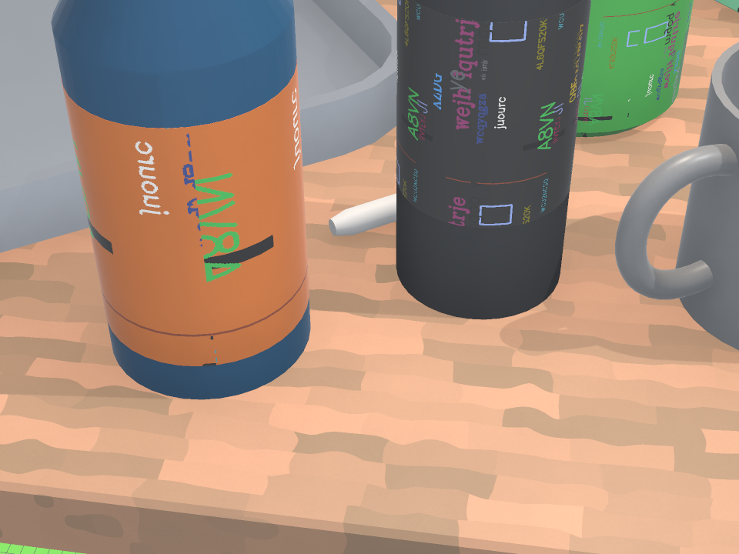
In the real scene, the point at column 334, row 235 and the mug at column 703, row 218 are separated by 0.136 meters, point to point.
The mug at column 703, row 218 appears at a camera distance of 0.417 meters.
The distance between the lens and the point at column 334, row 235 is 0.474 meters.
